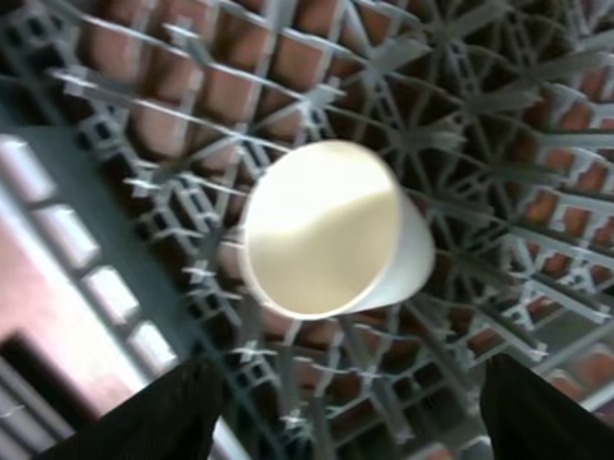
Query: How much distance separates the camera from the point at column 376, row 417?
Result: 14.0 in
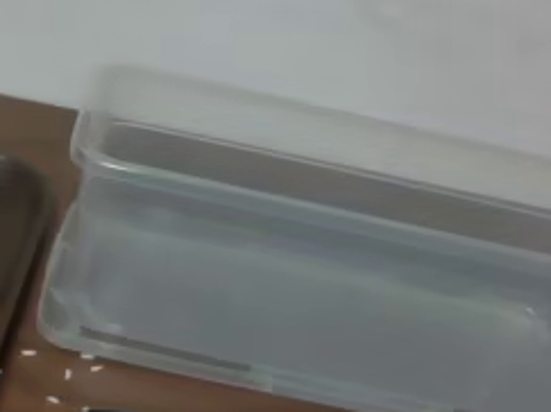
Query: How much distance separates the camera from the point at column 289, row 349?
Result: 14.7 in
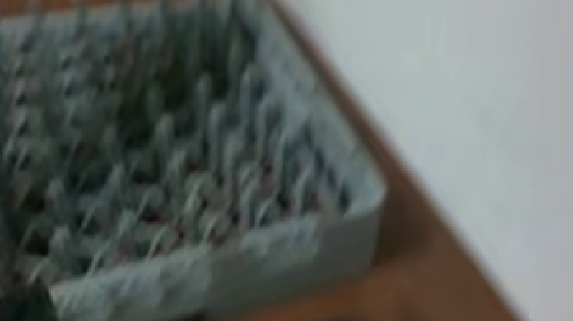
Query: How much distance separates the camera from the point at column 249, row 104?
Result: 26.2 in
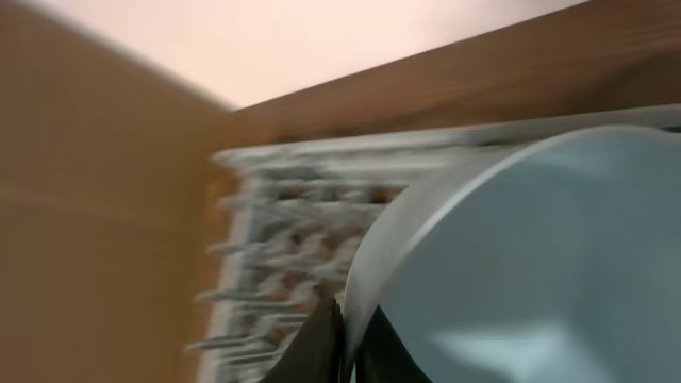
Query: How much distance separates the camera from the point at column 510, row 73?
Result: 13.1 in
